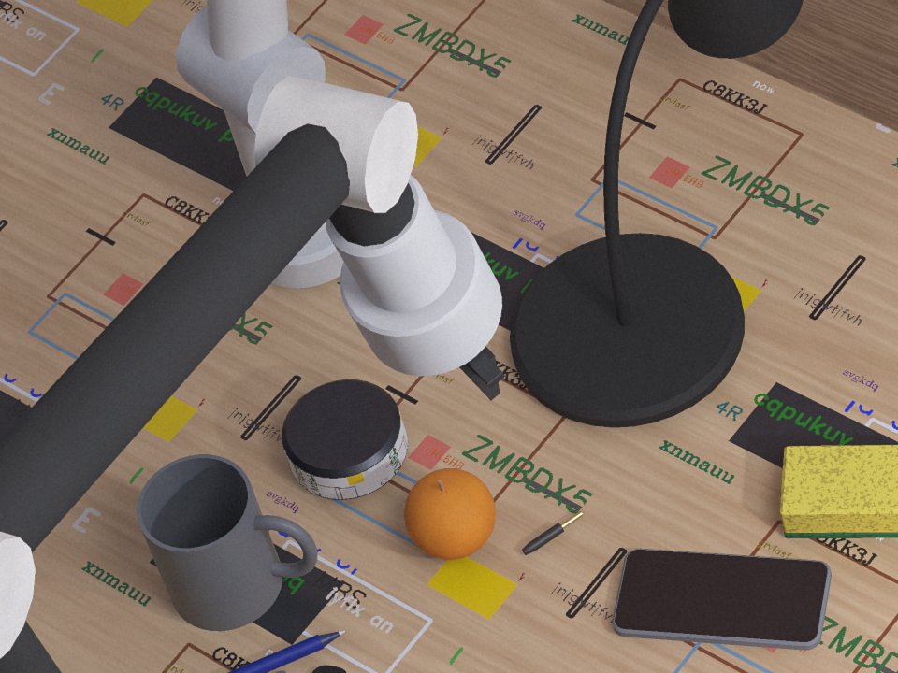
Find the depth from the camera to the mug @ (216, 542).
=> 8.2 feet
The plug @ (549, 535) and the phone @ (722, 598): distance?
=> 0.4 feet
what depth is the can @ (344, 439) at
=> 8.6 feet
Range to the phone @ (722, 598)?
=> 8.3 feet
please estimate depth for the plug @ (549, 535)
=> 8.5 feet
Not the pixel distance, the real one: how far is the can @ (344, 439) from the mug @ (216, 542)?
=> 0.5 feet
